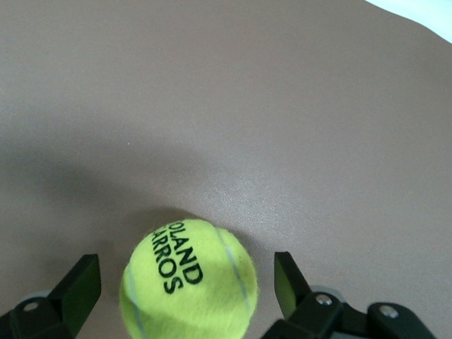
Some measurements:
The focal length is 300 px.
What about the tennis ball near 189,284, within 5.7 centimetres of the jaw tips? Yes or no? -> yes
